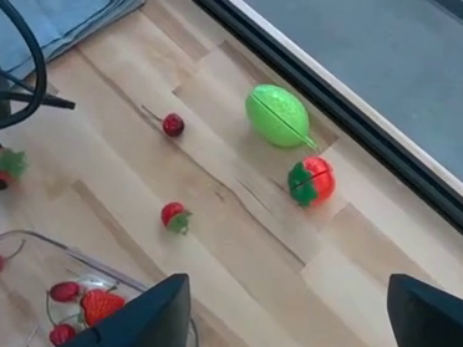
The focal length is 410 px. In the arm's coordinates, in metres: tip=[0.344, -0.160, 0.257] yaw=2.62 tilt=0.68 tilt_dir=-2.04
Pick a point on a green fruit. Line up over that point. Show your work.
Green fruit: at (276, 115)
Where the gripper would land: (287, 337)
Offset right in the image ≈ -0.006 m
Offset up in the image ≈ 0.197 m
Image right, in the arm's axes = (cos(yaw), sin(yaw)) = (cos(2.62), sin(2.62)) = (-0.867, 0.498)
Image up, in the arm's axes = (-sin(yaw), cos(yaw)) = (-0.498, -0.867)
Move = offset right × image right + offset up × image up = -0.006 × (-0.867, 0.498) + 0.197 × (-0.498, -0.867) = (-0.093, -0.174) m
Target = tip + move = (0.344, -0.160) + (-0.093, -0.174) = (0.251, -0.334) m
Length of the move = √((-0.093)² + (-0.174)²) = 0.197 m
Lined up before moving (within 0.02 m)? 0.197 ≥ 0.02, so no
